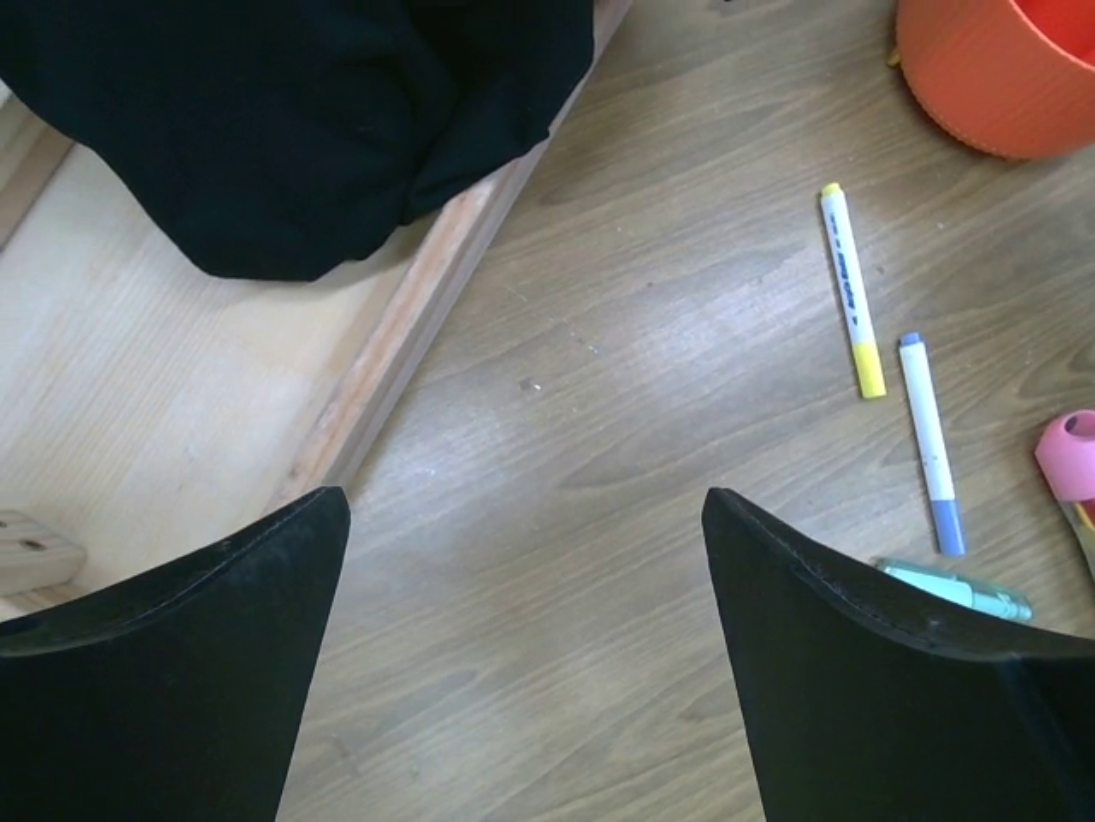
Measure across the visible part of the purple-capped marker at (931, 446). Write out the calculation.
Actual span: about 12.2 cm
Edge pixels: (908, 334), (955, 555)
Apparent span = sqrt((955 - 908)^2 + (555 - 334)^2) = 226 px
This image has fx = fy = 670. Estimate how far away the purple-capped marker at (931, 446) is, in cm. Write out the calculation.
Depth = focal length * actual span / apparent span = 670 * 12.2 / 226 = 36.2 cm
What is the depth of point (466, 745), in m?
0.343
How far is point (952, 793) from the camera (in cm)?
6.3
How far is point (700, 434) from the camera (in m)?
0.365
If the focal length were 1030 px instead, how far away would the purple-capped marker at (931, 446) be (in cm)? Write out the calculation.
Depth = focal length * actual span / apparent span = 1030 * 12.2 / 226 = 55.6 cm
